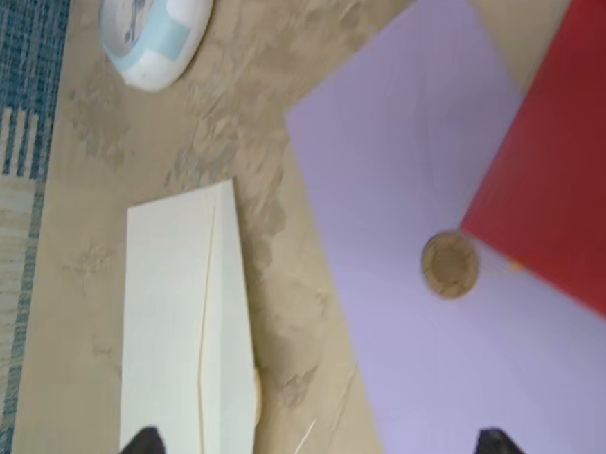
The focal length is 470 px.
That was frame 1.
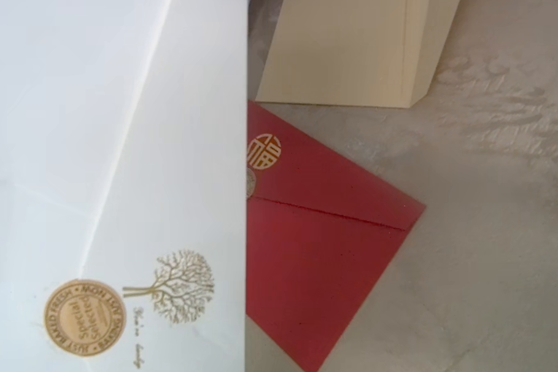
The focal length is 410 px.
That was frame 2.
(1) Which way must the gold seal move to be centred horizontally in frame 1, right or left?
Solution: left
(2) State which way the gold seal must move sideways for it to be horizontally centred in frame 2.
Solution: right
